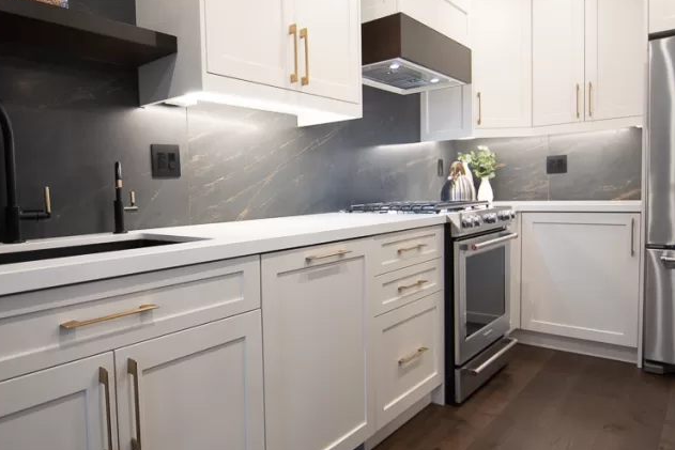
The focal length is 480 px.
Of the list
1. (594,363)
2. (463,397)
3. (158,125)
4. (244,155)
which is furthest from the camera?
(594,363)

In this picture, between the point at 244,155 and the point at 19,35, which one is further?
the point at 244,155

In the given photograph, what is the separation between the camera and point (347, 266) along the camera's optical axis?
5.63 feet

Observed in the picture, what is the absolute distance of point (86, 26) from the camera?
1.22 m

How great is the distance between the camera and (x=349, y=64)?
7.00ft

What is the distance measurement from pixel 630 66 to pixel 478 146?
0.96 meters

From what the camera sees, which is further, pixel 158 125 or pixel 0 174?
pixel 158 125

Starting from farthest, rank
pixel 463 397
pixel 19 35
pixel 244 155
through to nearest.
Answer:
pixel 463 397, pixel 244 155, pixel 19 35

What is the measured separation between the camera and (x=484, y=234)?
2674mm

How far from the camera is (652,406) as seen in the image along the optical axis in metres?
2.53

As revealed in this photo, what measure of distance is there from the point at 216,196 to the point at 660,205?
2390 mm

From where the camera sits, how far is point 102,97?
1.52m

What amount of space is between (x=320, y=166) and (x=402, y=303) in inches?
33.8

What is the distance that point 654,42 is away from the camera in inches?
112

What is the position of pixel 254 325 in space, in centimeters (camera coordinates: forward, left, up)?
(133, 24, -28)

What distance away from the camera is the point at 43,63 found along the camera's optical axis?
1363 mm

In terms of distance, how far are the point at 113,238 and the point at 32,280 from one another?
0.67 m

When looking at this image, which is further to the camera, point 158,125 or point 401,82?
point 401,82

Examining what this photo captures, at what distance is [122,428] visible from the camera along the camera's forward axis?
3.24 feet

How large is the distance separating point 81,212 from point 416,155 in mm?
2408

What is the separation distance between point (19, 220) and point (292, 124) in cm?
135

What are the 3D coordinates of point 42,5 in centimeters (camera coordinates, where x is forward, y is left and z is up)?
(112, 76, 57)

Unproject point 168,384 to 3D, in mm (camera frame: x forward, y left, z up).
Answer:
(1092, 407, -381)
